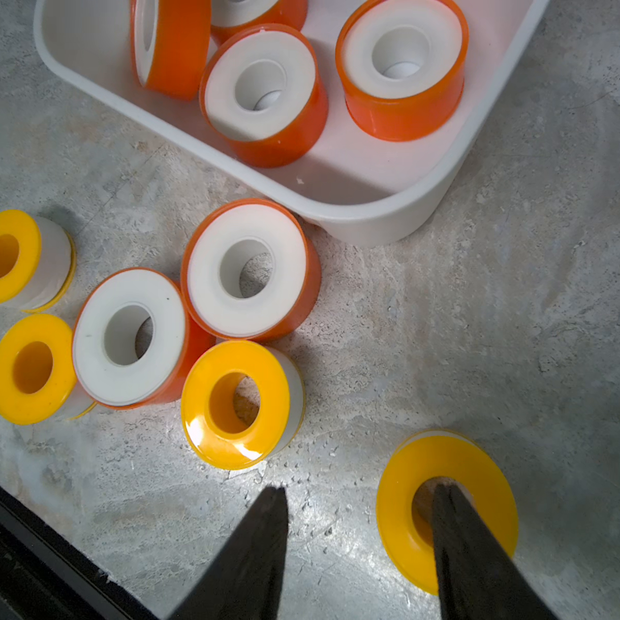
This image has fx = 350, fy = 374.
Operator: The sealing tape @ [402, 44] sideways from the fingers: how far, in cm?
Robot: It comes to 2.6 cm to the right.
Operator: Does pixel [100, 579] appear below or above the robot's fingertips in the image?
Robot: In the image, pixel [100, 579] is below the robot's fingertips.
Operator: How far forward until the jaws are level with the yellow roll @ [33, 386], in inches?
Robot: Around 3.8 in to go.
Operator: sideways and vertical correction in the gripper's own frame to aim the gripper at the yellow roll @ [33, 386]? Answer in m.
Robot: The gripper should go 0.186 m to the left and 0.041 m down.
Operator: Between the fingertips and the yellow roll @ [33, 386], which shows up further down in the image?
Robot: The fingertips are further down in the image.
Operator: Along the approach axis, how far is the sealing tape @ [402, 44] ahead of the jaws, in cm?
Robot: About 16.8 cm, forward only.
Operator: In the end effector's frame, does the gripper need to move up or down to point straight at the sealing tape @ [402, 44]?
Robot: Shift up.
